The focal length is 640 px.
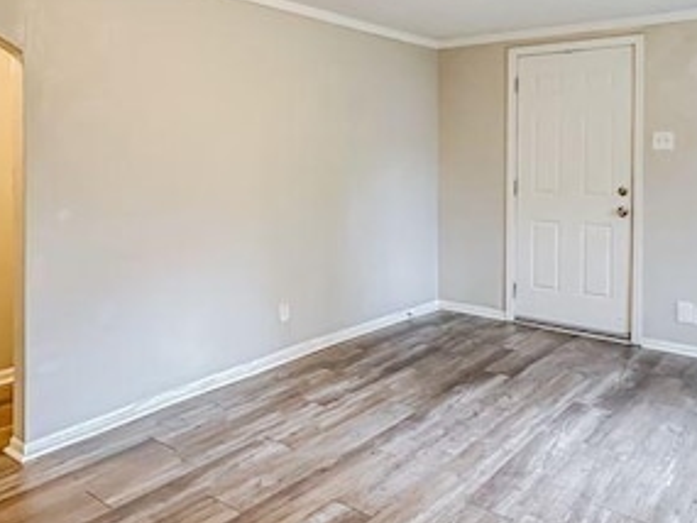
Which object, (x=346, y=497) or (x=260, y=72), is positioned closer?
(x=346, y=497)

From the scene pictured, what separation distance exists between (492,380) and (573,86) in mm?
2320

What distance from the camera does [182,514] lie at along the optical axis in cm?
261

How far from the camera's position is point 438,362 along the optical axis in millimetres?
4428

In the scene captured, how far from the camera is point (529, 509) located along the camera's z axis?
277cm

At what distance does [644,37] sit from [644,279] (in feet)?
5.64

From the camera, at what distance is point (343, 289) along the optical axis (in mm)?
4808

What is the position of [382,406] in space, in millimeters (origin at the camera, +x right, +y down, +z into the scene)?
(166, 752, 3685)

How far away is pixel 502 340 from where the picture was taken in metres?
4.94

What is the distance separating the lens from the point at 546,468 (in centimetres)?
309

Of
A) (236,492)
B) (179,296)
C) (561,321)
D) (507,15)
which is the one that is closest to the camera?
(236,492)

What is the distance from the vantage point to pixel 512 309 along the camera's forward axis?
215 inches

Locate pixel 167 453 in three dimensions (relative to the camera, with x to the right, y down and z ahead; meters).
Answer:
(-0.85, 0.85, 3.07)

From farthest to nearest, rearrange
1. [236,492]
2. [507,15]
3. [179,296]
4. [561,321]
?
[561,321] → [507,15] → [179,296] → [236,492]

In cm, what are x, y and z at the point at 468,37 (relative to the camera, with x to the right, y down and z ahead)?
(99, -190, 518)

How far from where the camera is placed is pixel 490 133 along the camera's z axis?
209 inches

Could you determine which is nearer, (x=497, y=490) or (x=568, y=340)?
(x=497, y=490)

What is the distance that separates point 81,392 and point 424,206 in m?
3.28

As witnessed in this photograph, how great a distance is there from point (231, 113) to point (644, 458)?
2750mm

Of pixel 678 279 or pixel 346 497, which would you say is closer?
pixel 346 497

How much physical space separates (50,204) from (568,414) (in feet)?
9.41

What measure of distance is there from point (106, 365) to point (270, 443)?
910 millimetres

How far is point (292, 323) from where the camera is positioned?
14.5ft
